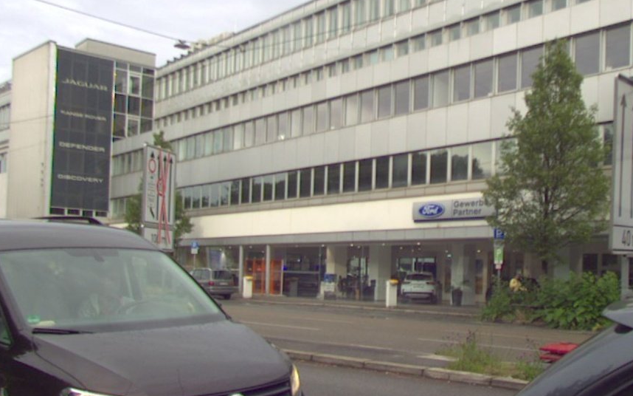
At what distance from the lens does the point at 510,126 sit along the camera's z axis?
25680mm

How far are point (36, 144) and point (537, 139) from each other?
155ft

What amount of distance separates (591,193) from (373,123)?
14908 millimetres

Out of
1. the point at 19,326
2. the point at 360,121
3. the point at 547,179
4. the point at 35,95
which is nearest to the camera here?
the point at 19,326

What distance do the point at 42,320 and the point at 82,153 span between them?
197 ft

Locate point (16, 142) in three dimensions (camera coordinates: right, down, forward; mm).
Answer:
(-25506, -4544, 63820)

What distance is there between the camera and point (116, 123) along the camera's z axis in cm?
6521

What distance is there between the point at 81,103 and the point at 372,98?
108ft

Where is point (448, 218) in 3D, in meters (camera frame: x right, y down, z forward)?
(5.83, 0.89, 32.32)

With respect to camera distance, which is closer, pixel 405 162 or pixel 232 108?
pixel 405 162

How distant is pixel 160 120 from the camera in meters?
64.5

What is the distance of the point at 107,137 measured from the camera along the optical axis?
62.8m

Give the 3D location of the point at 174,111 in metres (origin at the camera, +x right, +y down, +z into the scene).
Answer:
(-11.93, -6.97, 62.80)

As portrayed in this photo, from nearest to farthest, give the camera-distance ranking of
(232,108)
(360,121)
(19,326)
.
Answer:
(19,326) < (360,121) < (232,108)

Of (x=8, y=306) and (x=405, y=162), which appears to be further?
(x=405, y=162)

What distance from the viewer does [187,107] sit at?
200 feet

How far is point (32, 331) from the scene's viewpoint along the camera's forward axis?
4.22 metres

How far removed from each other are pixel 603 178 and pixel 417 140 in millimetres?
10706

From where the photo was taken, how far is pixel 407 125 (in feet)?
115

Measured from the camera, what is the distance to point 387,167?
127ft

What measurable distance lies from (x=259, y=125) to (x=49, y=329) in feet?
142

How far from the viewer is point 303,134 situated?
145ft
